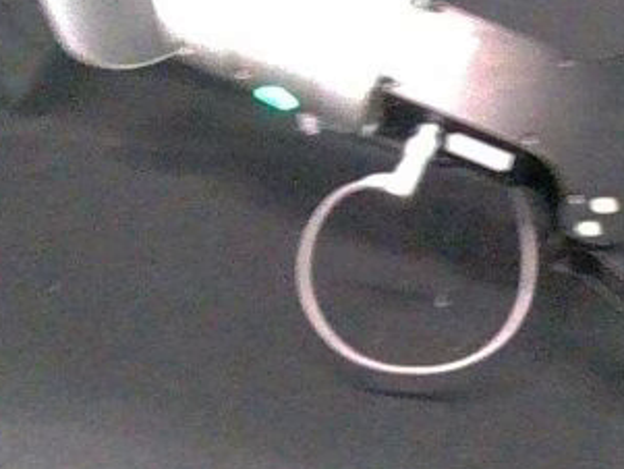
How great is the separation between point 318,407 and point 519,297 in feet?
0.35

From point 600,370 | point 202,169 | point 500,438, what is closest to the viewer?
point 500,438

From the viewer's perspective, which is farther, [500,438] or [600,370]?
[600,370]

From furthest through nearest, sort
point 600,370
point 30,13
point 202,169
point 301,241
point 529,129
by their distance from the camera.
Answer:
point 30,13
point 202,169
point 301,241
point 600,370
point 529,129

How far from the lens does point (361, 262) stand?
368 millimetres

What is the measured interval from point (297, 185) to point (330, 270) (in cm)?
6.0

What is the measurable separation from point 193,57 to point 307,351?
0.405 feet

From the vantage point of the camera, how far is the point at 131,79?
1.520ft

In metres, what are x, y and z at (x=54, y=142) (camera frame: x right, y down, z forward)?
(-0.126, -0.046, 0.420)

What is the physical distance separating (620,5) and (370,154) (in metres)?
0.27

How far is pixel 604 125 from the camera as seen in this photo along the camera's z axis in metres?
0.25

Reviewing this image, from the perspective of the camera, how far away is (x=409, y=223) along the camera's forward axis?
0.39 metres

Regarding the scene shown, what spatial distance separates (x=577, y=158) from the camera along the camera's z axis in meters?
0.25

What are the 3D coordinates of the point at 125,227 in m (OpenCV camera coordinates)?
(-0.083, -0.003, 0.378)

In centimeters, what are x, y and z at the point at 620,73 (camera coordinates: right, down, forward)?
(10.2, -5.3, 26.1)

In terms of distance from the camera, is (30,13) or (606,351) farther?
(30,13)

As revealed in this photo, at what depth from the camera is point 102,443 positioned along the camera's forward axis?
0.30 metres

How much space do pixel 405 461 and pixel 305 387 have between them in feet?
0.16

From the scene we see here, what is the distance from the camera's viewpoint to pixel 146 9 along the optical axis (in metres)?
0.29

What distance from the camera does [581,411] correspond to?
31.4 cm

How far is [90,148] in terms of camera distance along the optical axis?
418 millimetres

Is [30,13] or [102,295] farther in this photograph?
[30,13]

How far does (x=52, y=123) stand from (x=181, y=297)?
140 millimetres
